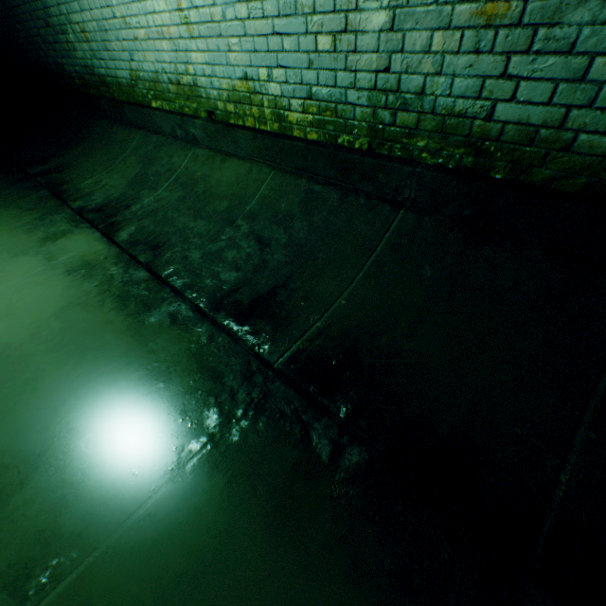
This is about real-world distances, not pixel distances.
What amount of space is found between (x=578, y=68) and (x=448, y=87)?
0.54 meters

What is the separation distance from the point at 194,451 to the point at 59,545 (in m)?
0.61

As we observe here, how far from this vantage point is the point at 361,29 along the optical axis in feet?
5.76

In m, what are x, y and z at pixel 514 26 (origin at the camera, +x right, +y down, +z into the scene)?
(0.94, -1.22, 1.34)

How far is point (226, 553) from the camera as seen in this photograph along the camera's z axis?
3.98 feet

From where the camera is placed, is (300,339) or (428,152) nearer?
(300,339)

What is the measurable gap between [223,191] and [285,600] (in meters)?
2.85

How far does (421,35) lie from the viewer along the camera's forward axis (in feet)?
5.18

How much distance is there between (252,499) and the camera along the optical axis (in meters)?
1.34

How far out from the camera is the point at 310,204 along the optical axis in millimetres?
2373

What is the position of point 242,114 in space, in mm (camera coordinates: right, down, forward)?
(-560, -1758, 2820)

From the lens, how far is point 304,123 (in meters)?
2.41

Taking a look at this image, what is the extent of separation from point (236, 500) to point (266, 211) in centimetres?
203

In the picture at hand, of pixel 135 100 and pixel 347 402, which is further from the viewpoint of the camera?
pixel 135 100

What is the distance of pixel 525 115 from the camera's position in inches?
58.5

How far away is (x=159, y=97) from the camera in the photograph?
11.8ft

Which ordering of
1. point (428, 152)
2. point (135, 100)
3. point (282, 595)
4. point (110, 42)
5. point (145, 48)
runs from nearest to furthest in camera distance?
1. point (282, 595)
2. point (428, 152)
3. point (145, 48)
4. point (110, 42)
5. point (135, 100)

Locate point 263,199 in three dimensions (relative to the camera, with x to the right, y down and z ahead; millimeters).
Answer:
(-339, -894, 2611)

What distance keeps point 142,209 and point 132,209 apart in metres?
0.13

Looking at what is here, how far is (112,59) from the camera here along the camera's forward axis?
3.85m

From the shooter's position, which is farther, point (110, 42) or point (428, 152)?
point (110, 42)

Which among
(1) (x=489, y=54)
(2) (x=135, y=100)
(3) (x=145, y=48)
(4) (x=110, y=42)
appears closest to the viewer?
(1) (x=489, y=54)

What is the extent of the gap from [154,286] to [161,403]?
1.10m
